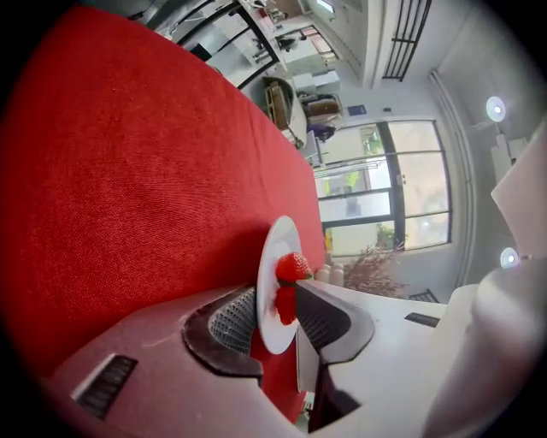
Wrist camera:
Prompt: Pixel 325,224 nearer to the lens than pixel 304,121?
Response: no

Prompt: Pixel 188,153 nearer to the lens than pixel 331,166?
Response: yes

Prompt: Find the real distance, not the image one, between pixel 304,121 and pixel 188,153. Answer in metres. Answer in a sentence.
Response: From pixel 304,121 to pixel 188,153 it is 3.12 metres.

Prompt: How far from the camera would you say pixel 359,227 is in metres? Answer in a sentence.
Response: The z-distance from the camera to pixel 359,227 is 3.07 metres.

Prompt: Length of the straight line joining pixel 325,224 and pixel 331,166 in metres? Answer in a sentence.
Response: The actual distance between pixel 325,224 and pixel 331,166 is close to 1.55 metres.

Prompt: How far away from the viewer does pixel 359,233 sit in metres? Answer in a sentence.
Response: Relative to the camera, pixel 359,233 sits at a depth of 3.08 metres.

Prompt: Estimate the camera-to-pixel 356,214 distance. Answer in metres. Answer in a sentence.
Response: Looking through the camera, pixel 356,214 is about 3.06 metres away.

